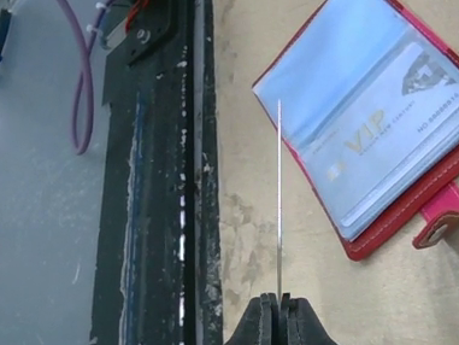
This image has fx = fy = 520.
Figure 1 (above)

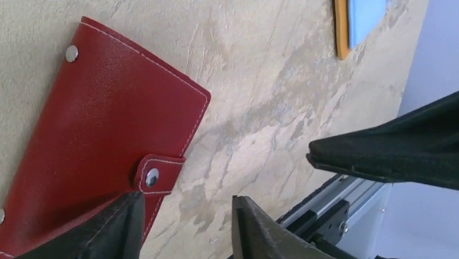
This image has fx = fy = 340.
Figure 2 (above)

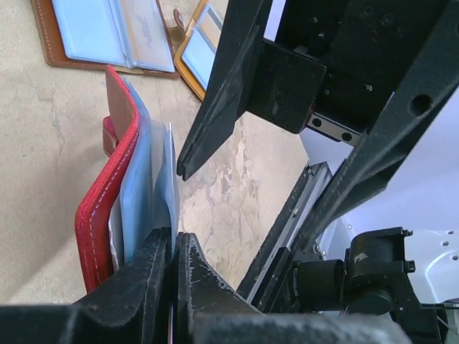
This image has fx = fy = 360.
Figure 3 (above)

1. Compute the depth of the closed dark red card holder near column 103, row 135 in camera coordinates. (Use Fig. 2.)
13.9 cm.
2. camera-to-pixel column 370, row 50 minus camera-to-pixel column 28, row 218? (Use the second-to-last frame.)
24.1 cm.
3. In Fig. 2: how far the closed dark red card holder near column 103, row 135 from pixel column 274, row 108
16.1 cm.
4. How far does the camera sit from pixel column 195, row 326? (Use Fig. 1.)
34.6 cm.
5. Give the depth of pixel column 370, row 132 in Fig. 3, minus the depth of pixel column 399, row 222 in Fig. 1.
-8.3 cm.
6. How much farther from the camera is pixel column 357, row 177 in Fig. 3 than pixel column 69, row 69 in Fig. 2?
3.3 cm.
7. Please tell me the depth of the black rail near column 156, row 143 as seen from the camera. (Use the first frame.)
44.6 cm.
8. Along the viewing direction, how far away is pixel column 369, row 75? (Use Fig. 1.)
28.1 cm.
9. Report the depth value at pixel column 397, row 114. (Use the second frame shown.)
52.4 cm.
